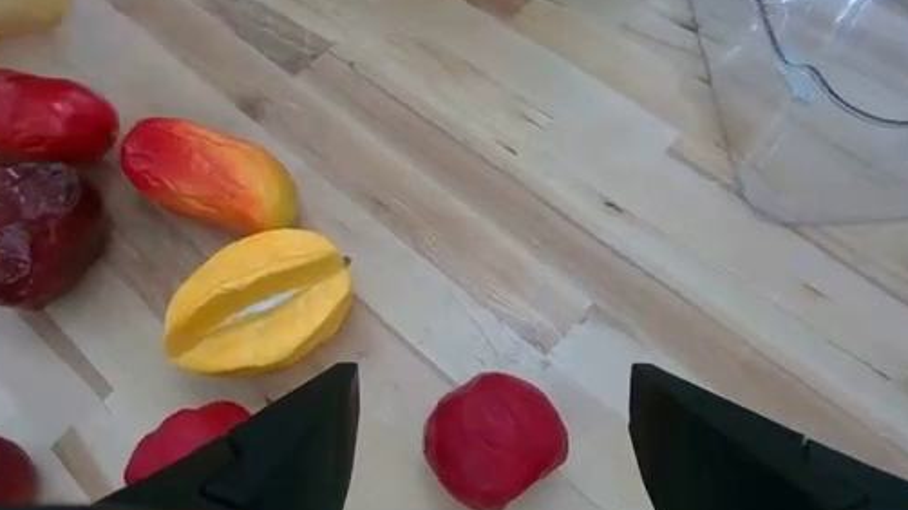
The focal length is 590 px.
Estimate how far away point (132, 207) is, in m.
0.382
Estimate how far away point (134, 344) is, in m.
0.344
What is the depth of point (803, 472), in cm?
6.5
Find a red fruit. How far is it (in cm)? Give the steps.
Position in the image: (491, 438)
Edge pixels: (439, 478), (547, 397)
Apparent size = sqrt((547 - 439)^2 + (478 - 397)^2) = 135 px
Physical size ≈ 6.1 cm
Distance from the camera = focal length * physical size / apparent size = 590 * 6.1 / 135 = 26.7 cm
